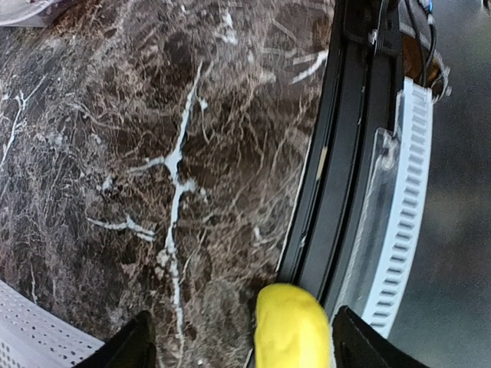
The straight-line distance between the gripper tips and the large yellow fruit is 0.089 metres.
